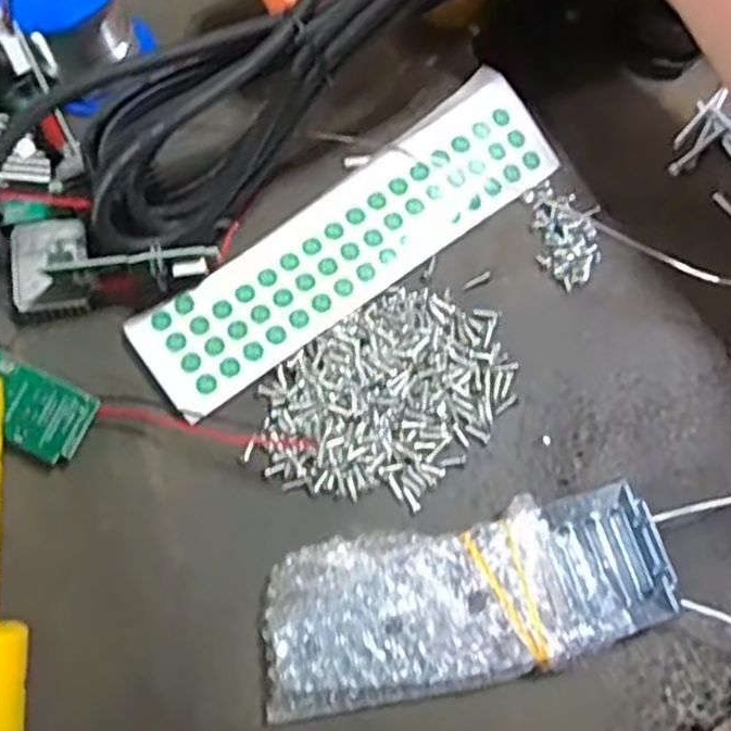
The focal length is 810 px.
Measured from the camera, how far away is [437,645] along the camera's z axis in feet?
1.043

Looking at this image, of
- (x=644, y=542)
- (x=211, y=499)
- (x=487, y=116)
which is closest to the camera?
(x=644, y=542)

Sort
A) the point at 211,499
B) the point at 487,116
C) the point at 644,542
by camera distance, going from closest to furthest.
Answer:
the point at 644,542, the point at 211,499, the point at 487,116

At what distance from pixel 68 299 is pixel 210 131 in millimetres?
114

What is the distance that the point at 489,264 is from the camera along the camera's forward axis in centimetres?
39.1

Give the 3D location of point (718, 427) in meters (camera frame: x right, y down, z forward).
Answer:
(0.160, 0.028, 0.359)

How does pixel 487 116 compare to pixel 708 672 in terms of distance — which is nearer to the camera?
pixel 708 672

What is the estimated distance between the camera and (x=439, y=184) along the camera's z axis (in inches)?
15.52

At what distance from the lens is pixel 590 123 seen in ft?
1.345

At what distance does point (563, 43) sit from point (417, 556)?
26.2 centimetres

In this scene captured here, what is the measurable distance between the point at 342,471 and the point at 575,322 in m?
0.131

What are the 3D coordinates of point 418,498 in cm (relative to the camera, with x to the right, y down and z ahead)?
(2.4, 5.9, 35.5)

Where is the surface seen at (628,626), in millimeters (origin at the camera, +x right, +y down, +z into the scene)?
(103, 102, 310)

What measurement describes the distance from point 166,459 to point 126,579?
5.4 cm

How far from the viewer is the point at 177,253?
36.1cm

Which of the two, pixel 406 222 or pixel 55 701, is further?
pixel 406 222

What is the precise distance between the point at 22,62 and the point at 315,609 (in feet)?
0.877

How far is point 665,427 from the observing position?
363 millimetres

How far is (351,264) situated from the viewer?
1.253 ft

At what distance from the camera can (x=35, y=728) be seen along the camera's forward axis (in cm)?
33.0

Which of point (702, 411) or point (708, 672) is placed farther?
point (702, 411)

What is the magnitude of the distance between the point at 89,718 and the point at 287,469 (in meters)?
0.129

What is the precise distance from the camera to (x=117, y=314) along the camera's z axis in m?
0.396
